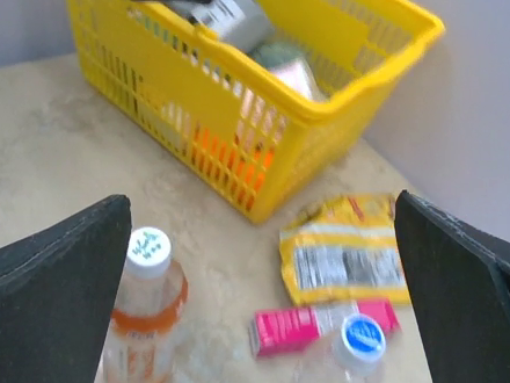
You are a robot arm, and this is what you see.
Work out how far the gripper fingertips are from the pink packet at [277, 332]. Answer in cm. Just the number.
Answer:
36.2
The gripper tips — how far from the white cap at [148, 248], in cm? Just the number.
Answer:
17.1
Sideways adjustment for the yellow snack packet at [340, 248], in cm?
Answer:
right: 9.3
how far r the fingers from the bottle at [337, 374]
Answer in cm. Just the number.
Answer:
22.4
Give me the range from the camera to the yellow snack packet at [340, 248]. Answer in cm. Just the number.
Answer:
55.9
